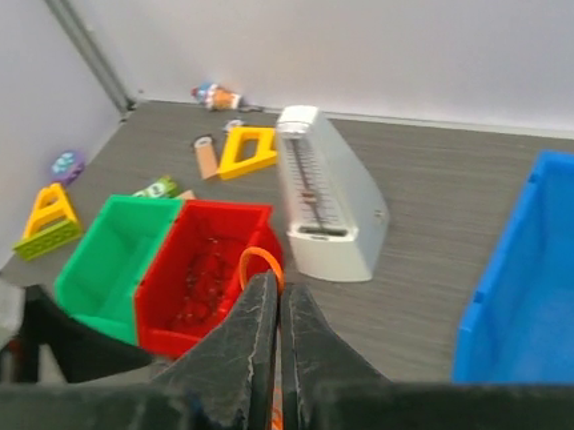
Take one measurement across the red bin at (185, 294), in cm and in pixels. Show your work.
Physical size ≈ 19.3 cm
Edge pixels: (138, 329), (259, 205)
Apparent size = √((259 − 138)² + (329 − 205)²) = 173 px
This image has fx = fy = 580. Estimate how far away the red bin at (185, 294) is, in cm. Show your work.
Distance from the camera = focal length × physical size / apparent size = 580 × 19.3 / 173 = 64.7 cm
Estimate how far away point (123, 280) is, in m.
0.761
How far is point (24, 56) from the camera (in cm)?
90.8
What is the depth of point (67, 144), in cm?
100.2
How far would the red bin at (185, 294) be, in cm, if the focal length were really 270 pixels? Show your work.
Distance from the camera = focal length × physical size / apparent size = 270 × 19.3 / 173 = 30.1 cm
